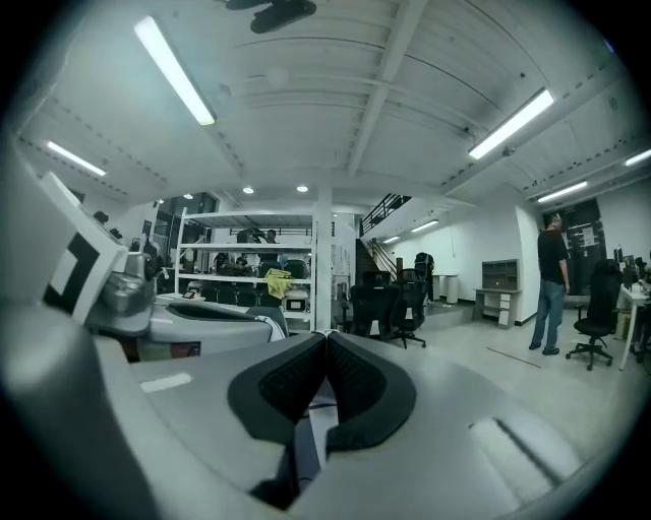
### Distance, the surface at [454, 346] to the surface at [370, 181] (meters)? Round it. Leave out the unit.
3.0

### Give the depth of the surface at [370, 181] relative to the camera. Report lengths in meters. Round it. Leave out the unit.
2.5

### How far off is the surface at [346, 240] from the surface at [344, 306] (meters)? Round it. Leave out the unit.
3.1

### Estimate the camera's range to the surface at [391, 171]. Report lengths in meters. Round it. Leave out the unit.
2.4

